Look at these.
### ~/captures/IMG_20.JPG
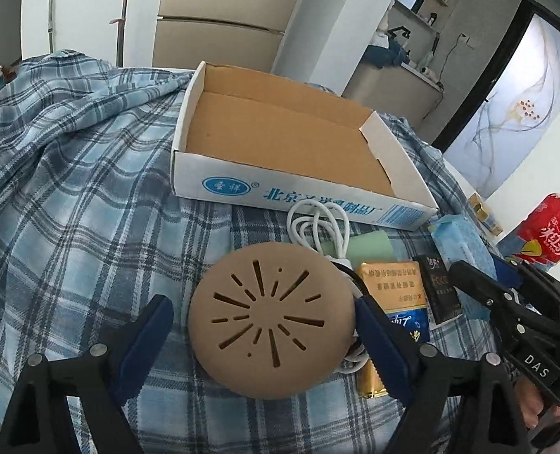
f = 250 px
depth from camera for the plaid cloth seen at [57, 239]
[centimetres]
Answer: around 11.3 cm
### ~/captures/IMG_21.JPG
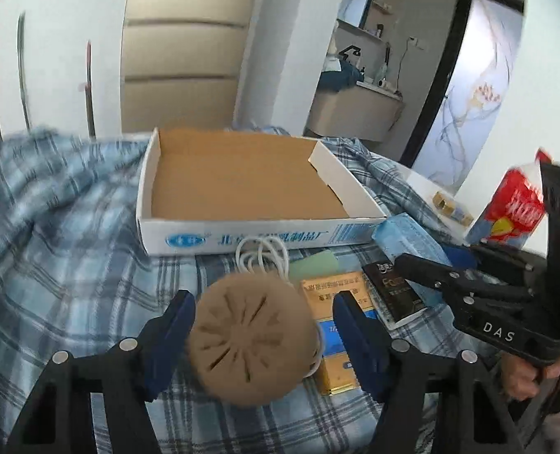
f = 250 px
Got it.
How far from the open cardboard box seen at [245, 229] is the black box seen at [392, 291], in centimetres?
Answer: around 13.7 cm
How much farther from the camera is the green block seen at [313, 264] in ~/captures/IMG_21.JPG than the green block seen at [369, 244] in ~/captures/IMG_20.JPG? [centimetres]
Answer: 3.0 cm
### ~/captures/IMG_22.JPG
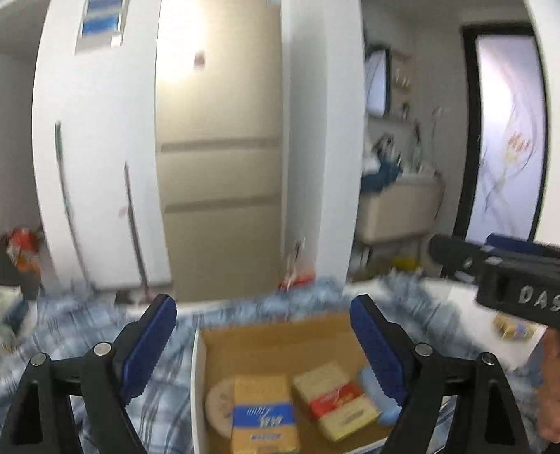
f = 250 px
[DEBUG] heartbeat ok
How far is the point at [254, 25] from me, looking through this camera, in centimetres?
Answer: around 80.4 cm
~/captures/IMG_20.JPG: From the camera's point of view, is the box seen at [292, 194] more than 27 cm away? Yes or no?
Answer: no
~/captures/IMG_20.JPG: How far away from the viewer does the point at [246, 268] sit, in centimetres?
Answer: around 12.4 cm
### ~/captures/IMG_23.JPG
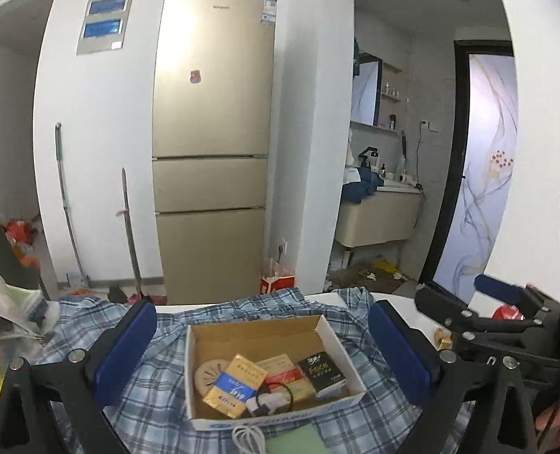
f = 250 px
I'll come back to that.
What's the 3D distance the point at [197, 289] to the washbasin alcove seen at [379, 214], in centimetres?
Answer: around 121.3 cm
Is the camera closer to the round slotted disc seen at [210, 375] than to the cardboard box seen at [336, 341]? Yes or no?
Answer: yes
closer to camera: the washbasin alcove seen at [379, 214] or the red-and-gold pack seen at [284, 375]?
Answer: the red-and-gold pack
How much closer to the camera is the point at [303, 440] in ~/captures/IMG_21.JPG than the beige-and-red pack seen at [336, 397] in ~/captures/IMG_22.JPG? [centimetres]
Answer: 9.5 cm
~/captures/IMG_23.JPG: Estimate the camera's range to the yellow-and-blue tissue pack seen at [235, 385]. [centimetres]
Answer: around 28.7 cm
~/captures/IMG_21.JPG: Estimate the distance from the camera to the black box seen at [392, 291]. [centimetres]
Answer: around 20.2 cm
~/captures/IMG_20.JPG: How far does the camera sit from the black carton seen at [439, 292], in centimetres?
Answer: around 17.5 cm
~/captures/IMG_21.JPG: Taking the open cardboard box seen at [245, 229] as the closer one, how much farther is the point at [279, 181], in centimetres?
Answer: around 13.0 cm
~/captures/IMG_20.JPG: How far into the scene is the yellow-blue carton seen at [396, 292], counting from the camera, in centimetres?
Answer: around 14.9 cm
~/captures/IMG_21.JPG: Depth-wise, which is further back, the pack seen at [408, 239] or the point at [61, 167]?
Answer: the point at [61, 167]
